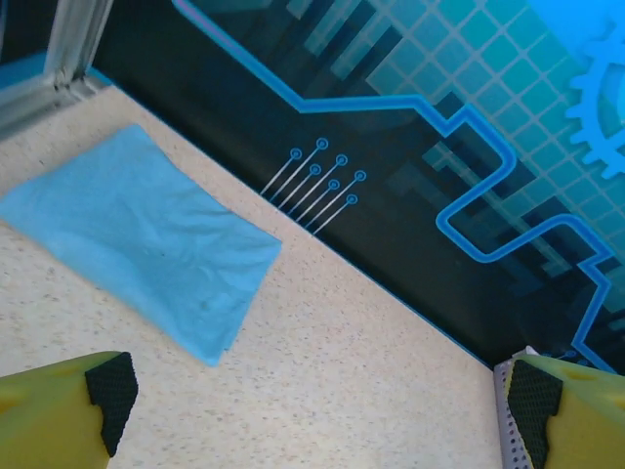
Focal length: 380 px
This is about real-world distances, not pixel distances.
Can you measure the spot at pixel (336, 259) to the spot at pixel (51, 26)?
about 495 millimeters
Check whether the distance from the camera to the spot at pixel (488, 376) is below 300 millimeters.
no
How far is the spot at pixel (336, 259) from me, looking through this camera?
about 623 millimeters
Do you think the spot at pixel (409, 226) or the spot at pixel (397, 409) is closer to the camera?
the spot at pixel (397, 409)
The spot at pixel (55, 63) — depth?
about 494 millimeters
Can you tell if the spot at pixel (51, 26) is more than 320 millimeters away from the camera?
yes
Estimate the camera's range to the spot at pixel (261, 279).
about 471 millimeters
